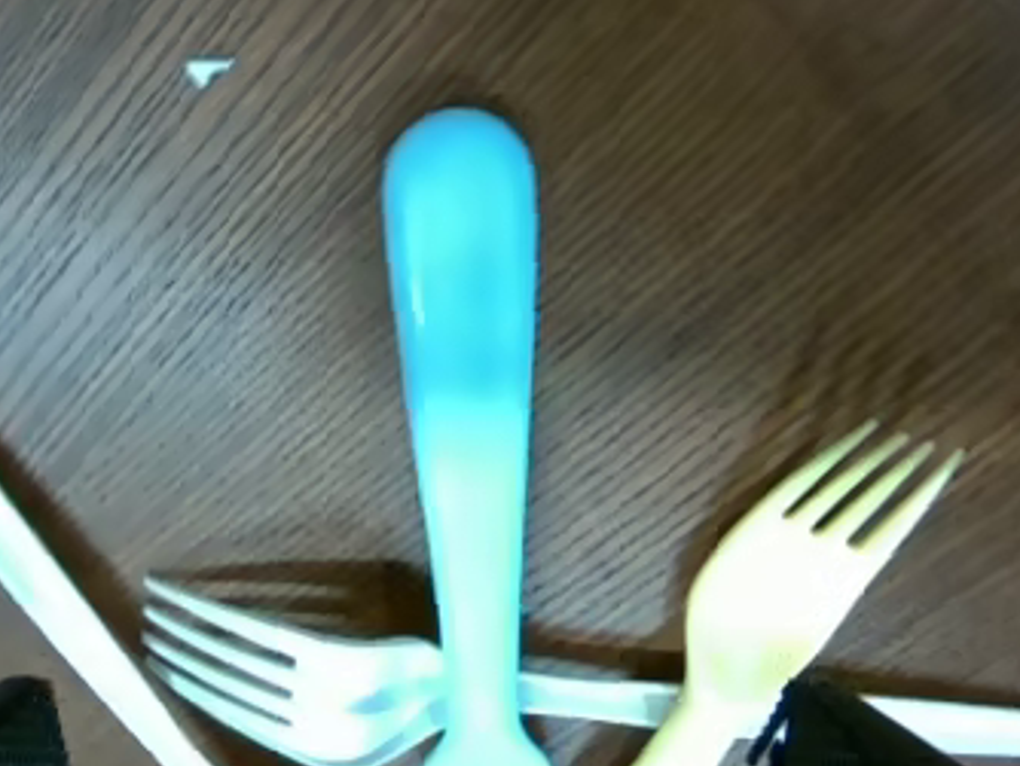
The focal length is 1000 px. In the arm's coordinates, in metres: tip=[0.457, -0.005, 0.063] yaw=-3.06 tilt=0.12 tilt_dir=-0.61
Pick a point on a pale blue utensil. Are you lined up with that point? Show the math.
Pale blue utensil: pixel (462, 373)
Where the gripper would land: (458, 446)
Offset right in the image ≈ 0.001 m
Offset up in the image ≈ 0.012 m
Image right, in the arm's axes = (cos(yaw), sin(yaw)) = (cos(-3.06), sin(-3.06)) = (-0.997, -0.082)
Image up, in the arm's axes = (-sin(yaw), cos(yaw)) = (0.082, -0.997)
Move = offset right × image right + offset up × image up = 0.001 × (-0.997, -0.082) + 0.012 × (0.082, -0.997) = (0.000, -0.012) m
New position = tip + move = (0.457, -0.005) + (0.000, -0.012) = (0.457, -0.017) m
Length of the move = √(0.000² + (-0.012)²) = 0.012 m
Lined up (within 0.02 m)? 0.012 < 0.02, so yes
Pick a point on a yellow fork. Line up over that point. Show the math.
Yellow fork: pixel (807, 572)
Where the gripper would land: (458, 446)
Offset right in the image ≈ 0.057 m
Offset up in the image ≈ -0.022 m
Image right, in the arm's axes = (cos(yaw), sin(yaw)) = (cos(-3.06), sin(-3.06)) = (-0.997, -0.082)
Image up, in the arm's axes = (-sin(yaw), cos(yaw)) = (0.082, -0.997)
Move = offset right × image right + offset up × image up = 0.057 × (-0.997, -0.082) + (-0.022) × (0.082, -0.997) = (-0.059, 0.017) m
New position = tip + move = (0.457, -0.005) + (-0.059, 0.017) = (0.398, 0.012) m
Length of the move = √((-0.059)² + 0.017²) = 0.061 m
Already lined up (within 0.02 m)? 0.061 ≥ 0.02, so no
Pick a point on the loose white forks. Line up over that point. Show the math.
Loose white forks: pixel (276, 679)
Where the gripper would land: (458, 446)
Offset right in the image ≈ -0.030 m
Offset up in the image ≈ -0.043 m
Image right, in the arm's axes = (cos(yaw), sin(yaw)) = (cos(-3.06), sin(-3.06)) = (-0.997, -0.082)
Image up, in the arm's axes = (-sin(yaw), cos(yaw)) = (0.082, -0.997)
Move = offset right × image right + offset up × image up = -0.030 × (-0.997, -0.082) + (-0.043) × (0.082, -0.997) = (0.026, 0.045) m
New position = tip + move = (0.457, -0.005) + (0.026, 0.045) = (0.483, 0.040) m
Length of the move = √(0.026² + 0.045²) = 0.052 m
Already lined up (within 0.02 m)? 0.052 ≥ 0.02, so no
